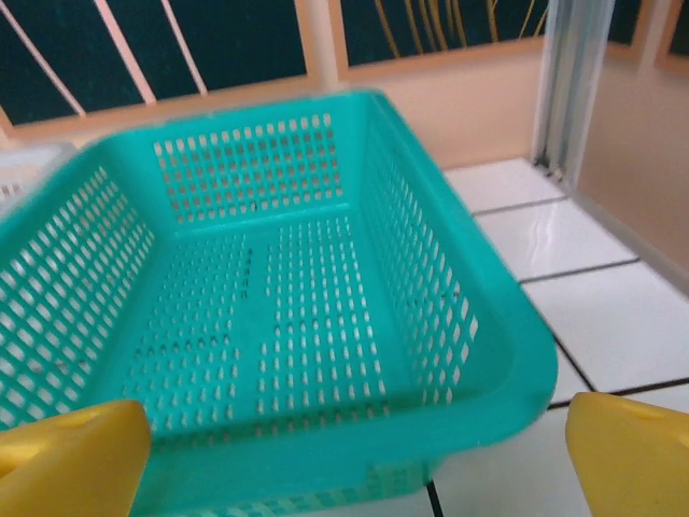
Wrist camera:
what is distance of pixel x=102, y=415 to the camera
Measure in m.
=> 0.08 m or so.
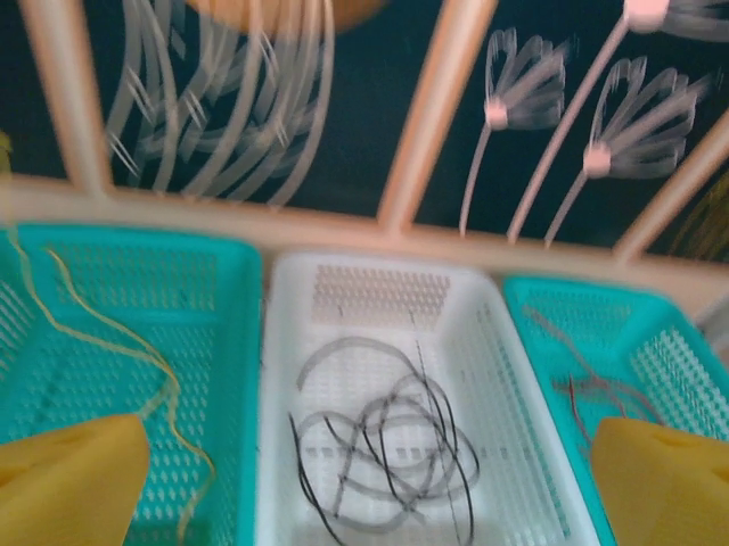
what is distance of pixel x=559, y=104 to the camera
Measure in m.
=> 0.47 m or so.
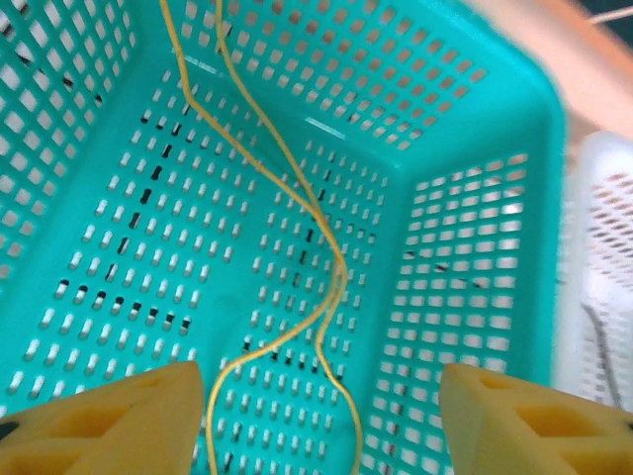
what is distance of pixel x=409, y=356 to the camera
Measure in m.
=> 0.23 m or so.
